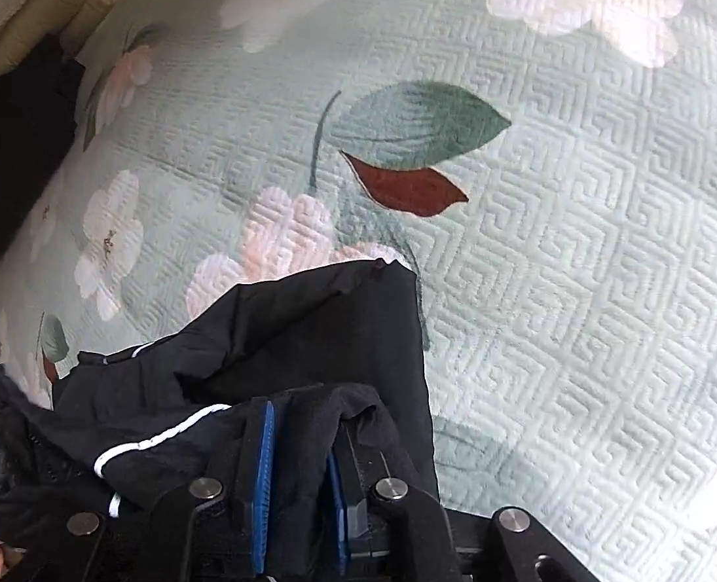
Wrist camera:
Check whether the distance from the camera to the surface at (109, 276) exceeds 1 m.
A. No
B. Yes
A
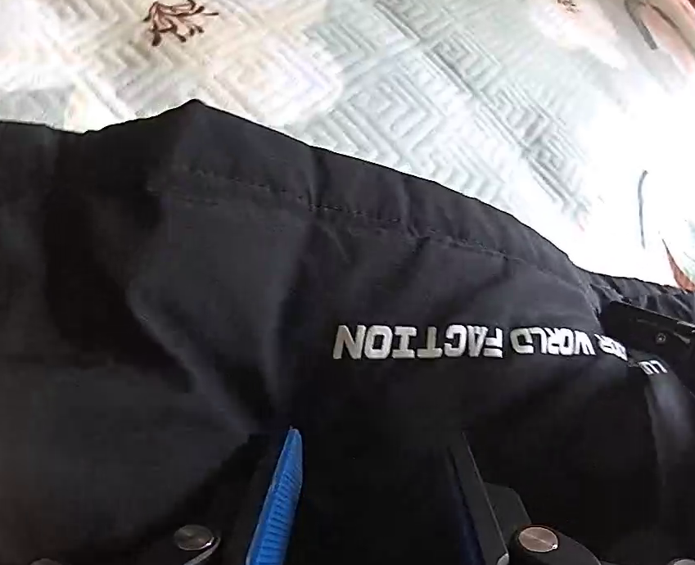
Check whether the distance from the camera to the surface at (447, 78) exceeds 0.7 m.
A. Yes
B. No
B
